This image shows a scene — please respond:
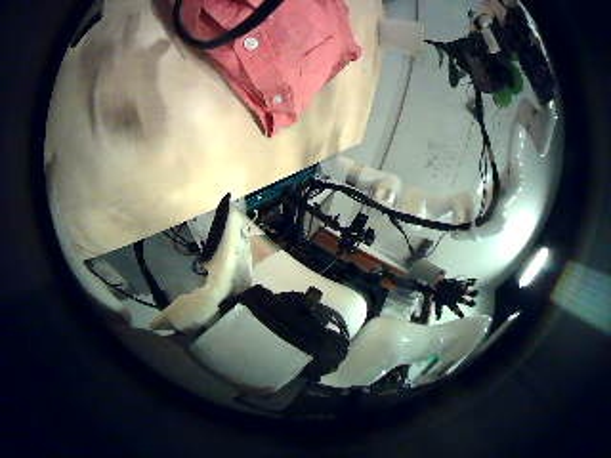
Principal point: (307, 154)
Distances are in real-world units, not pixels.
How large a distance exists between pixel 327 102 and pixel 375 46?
1.484 feet

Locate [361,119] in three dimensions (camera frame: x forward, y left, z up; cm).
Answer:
(70.3, -27.7, 18.1)

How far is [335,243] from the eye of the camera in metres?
1.510

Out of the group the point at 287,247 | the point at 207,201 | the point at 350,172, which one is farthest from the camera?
the point at 287,247

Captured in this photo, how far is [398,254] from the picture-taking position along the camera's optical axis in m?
1.253

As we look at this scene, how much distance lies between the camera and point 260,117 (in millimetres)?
201

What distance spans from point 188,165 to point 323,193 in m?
1.384

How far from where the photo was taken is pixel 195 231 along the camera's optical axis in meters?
0.214

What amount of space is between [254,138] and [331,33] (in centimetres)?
20.1

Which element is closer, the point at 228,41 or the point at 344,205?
the point at 228,41

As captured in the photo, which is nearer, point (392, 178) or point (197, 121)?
point (197, 121)

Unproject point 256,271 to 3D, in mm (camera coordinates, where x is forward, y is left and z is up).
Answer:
(146, 65, -151)

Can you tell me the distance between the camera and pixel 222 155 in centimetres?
19.5

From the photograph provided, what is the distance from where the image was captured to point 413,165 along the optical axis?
1.074 m

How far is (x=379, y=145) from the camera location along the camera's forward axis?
1220 millimetres

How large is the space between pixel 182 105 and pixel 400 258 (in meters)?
2.073

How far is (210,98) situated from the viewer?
0.150 m

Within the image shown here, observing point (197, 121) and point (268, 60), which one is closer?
point (268, 60)

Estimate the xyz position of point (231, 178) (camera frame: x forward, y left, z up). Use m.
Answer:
(0.222, 0.126, -0.040)

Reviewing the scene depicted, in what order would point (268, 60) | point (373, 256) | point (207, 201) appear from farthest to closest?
1. point (373, 256)
2. point (207, 201)
3. point (268, 60)

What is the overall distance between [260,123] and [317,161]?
26.8cm

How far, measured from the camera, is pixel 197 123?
0.148 metres

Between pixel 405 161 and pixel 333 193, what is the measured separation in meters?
0.802
